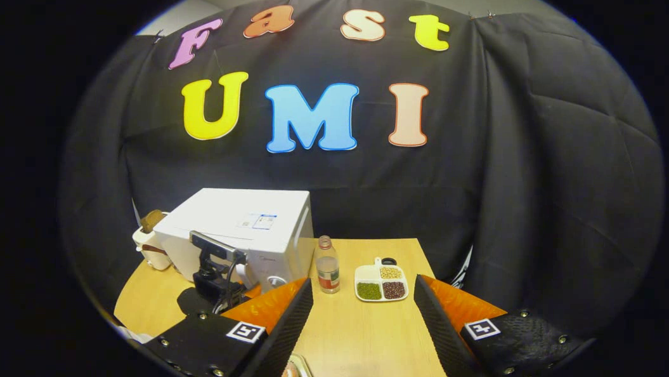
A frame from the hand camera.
(1) Say which is nearer to the lens: the spot at pixel column 461, row 280 or the spot at pixel column 401, row 291.
Solution: The spot at pixel column 401, row 291.
(2) Please compare the spot at pixel column 422, row 155 and the spot at pixel column 200, row 223 and say which is nearer to the camera.
Solution: The spot at pixel column 200, row 223.
(3) What is the direct line distance between the spot at pixel column 461, row 280 and the spot at pixel column 408, row 240 in inches?
Solution: 19.9 inches.
